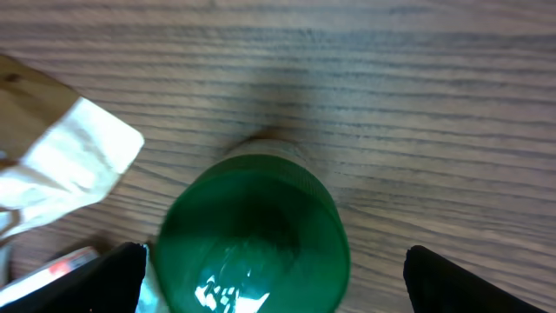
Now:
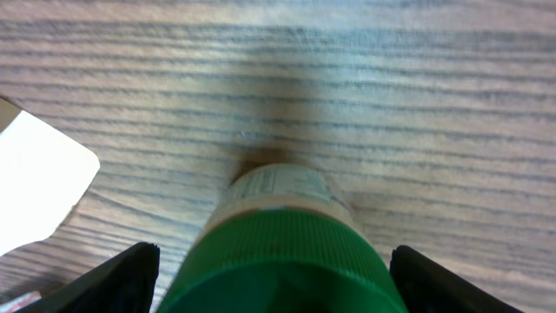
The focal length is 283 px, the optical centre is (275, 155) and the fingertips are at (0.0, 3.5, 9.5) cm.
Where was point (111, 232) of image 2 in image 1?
[150, 199]
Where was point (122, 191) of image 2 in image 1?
[161, 164]
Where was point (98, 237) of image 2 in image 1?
[139, 204]
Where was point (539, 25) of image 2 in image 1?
[499, 28]
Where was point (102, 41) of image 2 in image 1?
[151, 40]
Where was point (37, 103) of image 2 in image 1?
[95, 90]
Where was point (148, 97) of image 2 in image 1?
[185, 86]
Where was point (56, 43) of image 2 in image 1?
[114, 42]
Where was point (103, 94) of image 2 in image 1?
[149, 83]
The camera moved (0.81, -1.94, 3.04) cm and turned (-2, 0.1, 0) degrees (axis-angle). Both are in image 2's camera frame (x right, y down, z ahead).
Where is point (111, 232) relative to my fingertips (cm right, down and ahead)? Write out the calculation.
Same point in image 1: (150, 199)
Lens distortion: small
Corrected for the turn = (150, 199) rotated by (2, -0.1, 0) degrees = (150, 189)
Shift in y = 189 − 232 = -43 px
Pixels from centre = 189 − 155 = 34 px
Depth = (focal length × move down − pixels from centre × move ahead) ÷ shift = (283 × (-1.94) − 34 × 3.04) ÷ (-43) = (-549.02 − 103.36) ÷ (-43) = -652.38 ÷ (-43) = 15.2 cm
Right of the camera = (x − centre x) × depth ÷ focal length = (111 − 275) × 15.2 ÷ 283 = -8.8 cm
Down from the camera = (y − centre y) × depth ÷ focal length = (232 − 155) × 15.2 ÷ 283 = 4.1 cm
Offset = (right, down, depth) − fingertips = (-8.8, 4.1, 15.2) − (0.0, 3.5, 9.5) = (-8.8, 0.6, 5.7) cm
Would the fingertips close on that exact spot? no
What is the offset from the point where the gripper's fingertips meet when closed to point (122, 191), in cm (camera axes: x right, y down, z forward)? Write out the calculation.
Same point in image 1: (161, 164)
Lens distortion: small
Corrected for the turn = (161, 164) rotated by (2, -0.1, 0) degrees = (160, 154)
Shift in x = 160 − 122 = 38 px
Pixels from centre = 160 − 275 = -115 px
Depth = (focal length × move right − pixels from centre × move ahead) ÷ shift = (283 × 0.81 − (-115) × 3.04) ÷ 38 = (229.23 − (-349.6)) ÷ 38 = 578.83 ÷ 38 = 15.2 cm
Right of the camera = (x − centre x) × depth ÷ focal length = (122 − 275) × 15.2 ÷ 283 = -8.2 cm
Down from the camera = (y − centre y) × depth ÷ focal length = (191 − 155) × 15.2 ÷ 283 = 1.9 cm
Offset = (right, down, depth) − fingertips = (-8.2, 1.9, 15.2) − (0.0, 3.5, 9.5) = (-8.2, -1.6, 5.7) cm
Would the fingertips close on that exact spot? no
